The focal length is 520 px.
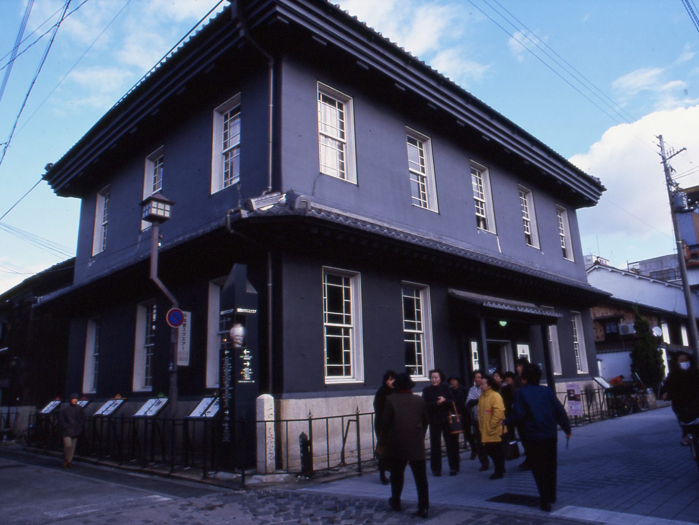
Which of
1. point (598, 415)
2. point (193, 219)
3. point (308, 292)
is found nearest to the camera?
point (308, 292)

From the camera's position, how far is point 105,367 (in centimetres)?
1549

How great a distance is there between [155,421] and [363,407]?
434cm

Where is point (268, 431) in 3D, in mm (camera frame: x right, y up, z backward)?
(-1375, -2869, -8924)

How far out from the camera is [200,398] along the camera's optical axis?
11633mm

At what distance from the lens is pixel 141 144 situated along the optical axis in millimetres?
15818

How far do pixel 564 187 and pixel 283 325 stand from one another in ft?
47.8

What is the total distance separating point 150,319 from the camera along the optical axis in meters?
14.5

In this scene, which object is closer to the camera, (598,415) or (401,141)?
(401,141)

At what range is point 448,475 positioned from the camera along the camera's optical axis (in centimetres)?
871

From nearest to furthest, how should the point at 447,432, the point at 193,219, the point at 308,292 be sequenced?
the point at 447,432 < the point at 308,292 < the point at 193,219

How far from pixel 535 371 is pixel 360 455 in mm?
4418

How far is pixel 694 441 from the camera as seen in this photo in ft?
22.6

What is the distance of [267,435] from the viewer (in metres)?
8.94

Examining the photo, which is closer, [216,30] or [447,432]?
[447,432]

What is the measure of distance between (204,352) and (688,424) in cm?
929

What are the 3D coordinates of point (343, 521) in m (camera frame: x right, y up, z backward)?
(-0.07, -3.00, -6.07)

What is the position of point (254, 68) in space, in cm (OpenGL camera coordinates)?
(-216, 443, -1200)

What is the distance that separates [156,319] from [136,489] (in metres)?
5.61

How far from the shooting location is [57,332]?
21.8 m

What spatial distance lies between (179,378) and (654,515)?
1001 centimetres

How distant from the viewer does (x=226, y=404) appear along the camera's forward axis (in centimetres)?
929

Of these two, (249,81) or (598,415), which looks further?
(598,415)
